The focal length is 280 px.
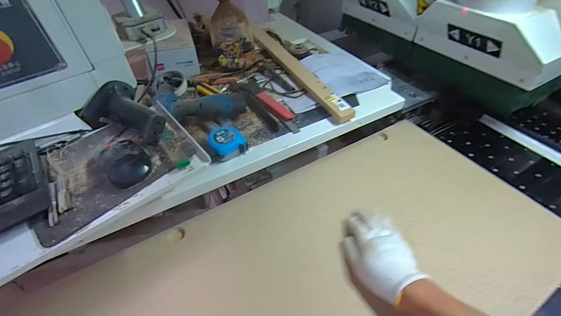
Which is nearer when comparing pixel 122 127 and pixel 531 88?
pixel 122 127

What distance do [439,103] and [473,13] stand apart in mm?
269

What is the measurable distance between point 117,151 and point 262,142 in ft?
0.942

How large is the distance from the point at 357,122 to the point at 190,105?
383mm

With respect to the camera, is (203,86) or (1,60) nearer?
(1,60)

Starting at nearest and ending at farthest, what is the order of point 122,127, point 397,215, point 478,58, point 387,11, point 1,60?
point 1,60 → point 122,127 → point 397,215 → point 478,58 → point 387,11

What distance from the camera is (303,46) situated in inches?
34.96

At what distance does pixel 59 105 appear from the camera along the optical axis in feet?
1.587

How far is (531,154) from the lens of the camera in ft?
2.468

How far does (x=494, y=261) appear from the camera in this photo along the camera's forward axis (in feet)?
1.702

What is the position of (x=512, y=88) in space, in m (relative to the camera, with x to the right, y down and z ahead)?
(0.565, -0.170, 0.678)

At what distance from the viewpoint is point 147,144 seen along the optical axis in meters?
0.453

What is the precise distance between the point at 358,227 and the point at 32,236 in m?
0.501

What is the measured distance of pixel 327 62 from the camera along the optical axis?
810mm

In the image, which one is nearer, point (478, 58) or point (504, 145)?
point (478, 58)

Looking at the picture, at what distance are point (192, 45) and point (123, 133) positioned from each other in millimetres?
386

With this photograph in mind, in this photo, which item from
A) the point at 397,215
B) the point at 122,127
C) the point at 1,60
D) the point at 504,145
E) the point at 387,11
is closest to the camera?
the point at 1,60

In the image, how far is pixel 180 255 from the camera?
0.547 metres

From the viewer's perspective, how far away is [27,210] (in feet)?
1.149

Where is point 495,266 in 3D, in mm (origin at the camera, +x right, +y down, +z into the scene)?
(397, 201, 513)

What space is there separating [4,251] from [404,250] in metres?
0.577

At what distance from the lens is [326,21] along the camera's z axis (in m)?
1.495

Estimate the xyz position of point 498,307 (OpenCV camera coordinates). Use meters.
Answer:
(0.359, 0.245, 0.457)
